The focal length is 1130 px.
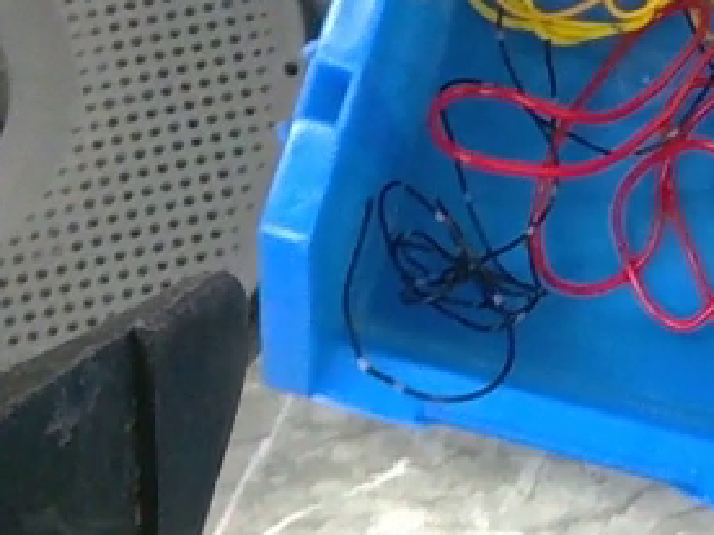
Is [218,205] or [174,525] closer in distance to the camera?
[174,525]

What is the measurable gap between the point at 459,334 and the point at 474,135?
6.1 centimetres

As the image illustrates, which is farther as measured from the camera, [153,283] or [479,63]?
[479,63]

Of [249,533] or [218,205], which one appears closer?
[218,205]

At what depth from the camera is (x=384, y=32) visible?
9.47 inches

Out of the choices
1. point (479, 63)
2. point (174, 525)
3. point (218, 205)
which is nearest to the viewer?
point (174, 525)

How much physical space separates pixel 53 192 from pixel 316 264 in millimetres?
79

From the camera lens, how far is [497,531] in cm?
33.7

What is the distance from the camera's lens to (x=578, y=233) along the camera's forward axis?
0.335 m

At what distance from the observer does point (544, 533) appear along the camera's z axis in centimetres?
33.5

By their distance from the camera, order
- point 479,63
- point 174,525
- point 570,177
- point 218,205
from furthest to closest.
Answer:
point 479,63 → point 570,177 → point 218,205 → point 174,525

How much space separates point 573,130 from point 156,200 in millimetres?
125

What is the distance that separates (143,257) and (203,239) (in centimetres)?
1.4

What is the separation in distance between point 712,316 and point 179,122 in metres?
0.161

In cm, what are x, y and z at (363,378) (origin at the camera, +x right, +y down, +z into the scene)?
(0.3, 2.7, 28.7)

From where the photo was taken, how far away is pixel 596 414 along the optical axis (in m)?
0.282

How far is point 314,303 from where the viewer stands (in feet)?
0.841

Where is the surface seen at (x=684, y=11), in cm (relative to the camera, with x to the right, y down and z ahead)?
(9.9, -7.8, 32.6)

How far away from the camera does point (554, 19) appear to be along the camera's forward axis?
0.324 metres

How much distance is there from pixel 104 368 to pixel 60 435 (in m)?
0.012

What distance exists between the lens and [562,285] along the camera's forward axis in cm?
32.5

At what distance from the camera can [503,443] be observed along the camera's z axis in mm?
337

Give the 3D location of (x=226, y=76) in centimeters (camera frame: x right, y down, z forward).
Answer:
(-3.1, -4.7, 28.3)
